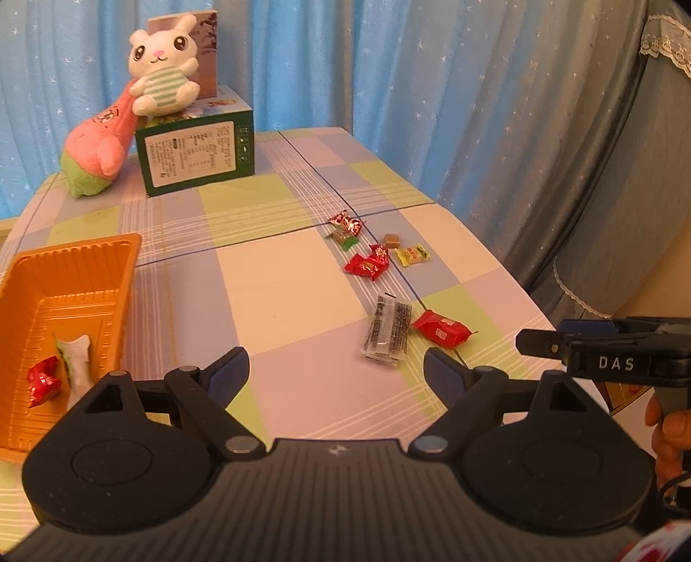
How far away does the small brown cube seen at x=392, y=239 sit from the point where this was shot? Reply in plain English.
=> 453 mm or so.
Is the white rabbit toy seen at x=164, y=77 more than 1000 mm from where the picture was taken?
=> No.
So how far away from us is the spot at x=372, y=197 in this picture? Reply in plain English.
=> Looks like 544 mm.
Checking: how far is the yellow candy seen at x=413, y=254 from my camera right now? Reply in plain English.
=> Roughly 433 mm.
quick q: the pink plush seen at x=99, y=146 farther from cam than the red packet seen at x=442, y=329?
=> Yes.
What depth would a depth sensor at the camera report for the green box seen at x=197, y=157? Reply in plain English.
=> The camera is 483 mm from the green box seen at x=197, y=157.
